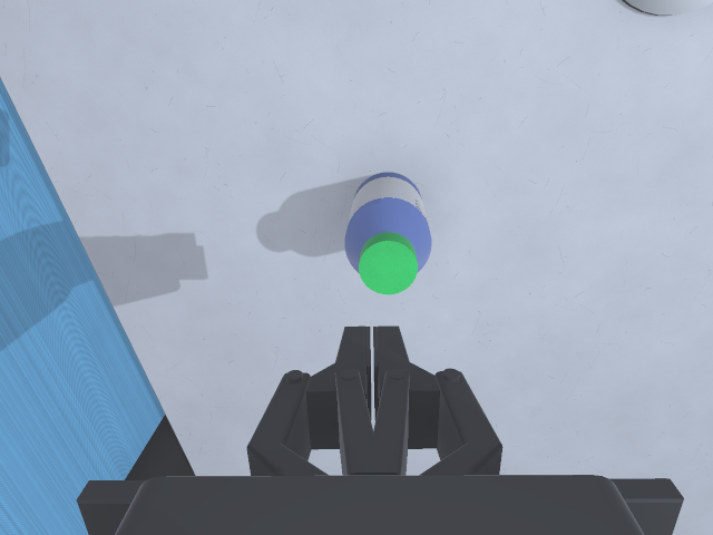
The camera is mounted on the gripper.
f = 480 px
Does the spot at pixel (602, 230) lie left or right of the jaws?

Right.

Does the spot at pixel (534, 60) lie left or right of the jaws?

Right.

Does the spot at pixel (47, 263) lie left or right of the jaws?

Left.

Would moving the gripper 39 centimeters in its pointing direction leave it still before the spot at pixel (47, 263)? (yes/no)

No.

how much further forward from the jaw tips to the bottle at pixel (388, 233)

9.2 centimeters.

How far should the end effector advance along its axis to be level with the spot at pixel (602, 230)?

18.7 centimeters.

